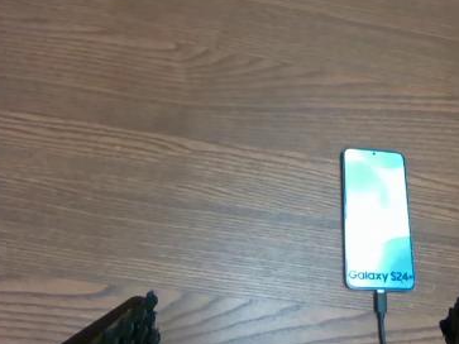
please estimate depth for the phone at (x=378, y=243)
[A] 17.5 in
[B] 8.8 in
A

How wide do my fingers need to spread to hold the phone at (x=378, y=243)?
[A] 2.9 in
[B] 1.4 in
A

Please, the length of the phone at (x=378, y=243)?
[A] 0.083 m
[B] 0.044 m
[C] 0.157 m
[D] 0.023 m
C

